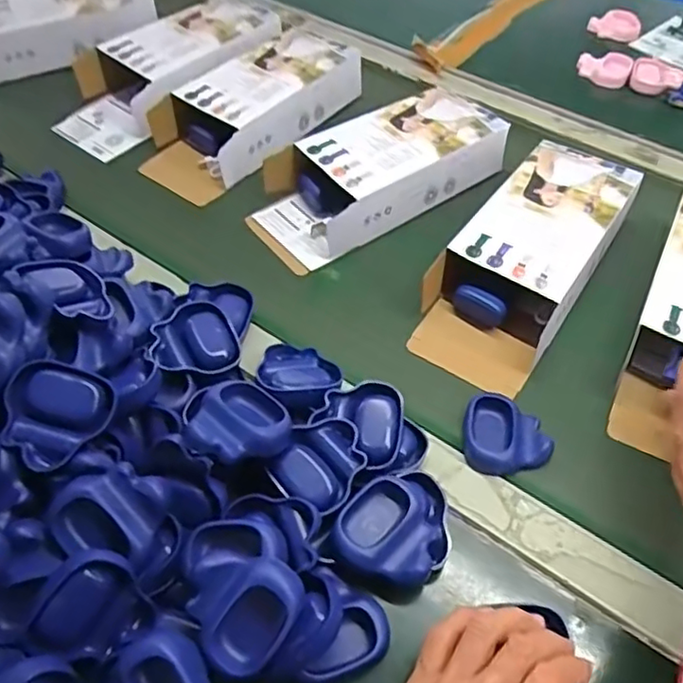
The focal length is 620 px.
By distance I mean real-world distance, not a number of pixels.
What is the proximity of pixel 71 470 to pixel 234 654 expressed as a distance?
0.139 m

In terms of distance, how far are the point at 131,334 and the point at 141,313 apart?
2.2 cm

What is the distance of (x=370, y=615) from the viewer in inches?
14.22

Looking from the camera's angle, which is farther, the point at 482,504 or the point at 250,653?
the point at 482,504

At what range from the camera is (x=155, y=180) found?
595mm

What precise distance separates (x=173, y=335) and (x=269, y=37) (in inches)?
15.51

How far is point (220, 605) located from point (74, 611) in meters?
0.078

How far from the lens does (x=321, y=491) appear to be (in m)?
0.388

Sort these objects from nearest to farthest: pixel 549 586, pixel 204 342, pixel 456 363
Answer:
pixel 549 586
pixel 204 342
pixel 456 363

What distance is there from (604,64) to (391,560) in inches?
25.15

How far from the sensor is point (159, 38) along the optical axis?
0.644 meters

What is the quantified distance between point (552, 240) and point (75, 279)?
1.182 feet

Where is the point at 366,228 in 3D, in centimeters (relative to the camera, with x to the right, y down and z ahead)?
(2.2, -10.0, 54.8)

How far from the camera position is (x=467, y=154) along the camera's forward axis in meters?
0.574

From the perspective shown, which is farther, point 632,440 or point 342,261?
point 342,261

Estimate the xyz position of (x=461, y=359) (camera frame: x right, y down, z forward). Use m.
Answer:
(0.095, 0.014, 0.497)

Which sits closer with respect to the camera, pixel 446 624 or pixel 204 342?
pixel 446 624

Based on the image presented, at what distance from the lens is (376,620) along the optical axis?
359 millimetres

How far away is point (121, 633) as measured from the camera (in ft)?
1.142

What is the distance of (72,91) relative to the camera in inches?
25.72

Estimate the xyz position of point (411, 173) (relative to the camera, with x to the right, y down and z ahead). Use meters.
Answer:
(0.062, -0.147, 0.545)

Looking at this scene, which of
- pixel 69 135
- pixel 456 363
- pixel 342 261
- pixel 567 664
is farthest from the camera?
pixel 69 135

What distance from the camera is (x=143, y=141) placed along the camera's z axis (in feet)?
2.026
